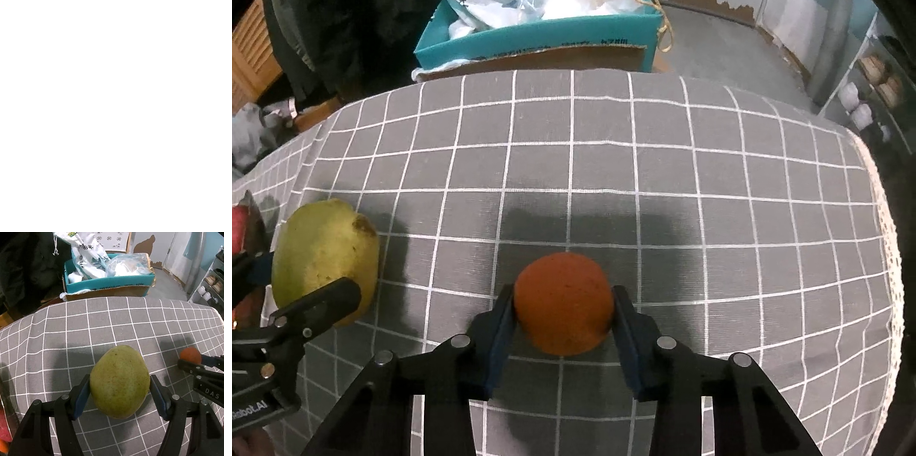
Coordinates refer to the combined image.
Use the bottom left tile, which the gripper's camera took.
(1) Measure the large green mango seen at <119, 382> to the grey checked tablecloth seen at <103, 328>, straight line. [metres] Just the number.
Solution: 0.122
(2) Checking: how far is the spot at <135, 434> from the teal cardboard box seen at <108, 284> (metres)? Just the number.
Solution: 0.406
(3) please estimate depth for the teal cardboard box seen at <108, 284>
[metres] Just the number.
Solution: 0.324
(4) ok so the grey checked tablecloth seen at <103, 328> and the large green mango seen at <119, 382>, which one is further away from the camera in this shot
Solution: grey checked tablecloth
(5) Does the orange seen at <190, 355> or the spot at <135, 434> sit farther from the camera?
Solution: orange seen at <190, 355>
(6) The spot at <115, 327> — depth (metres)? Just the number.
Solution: 0.191
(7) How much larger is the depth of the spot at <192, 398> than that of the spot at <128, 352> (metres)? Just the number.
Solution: 0.042
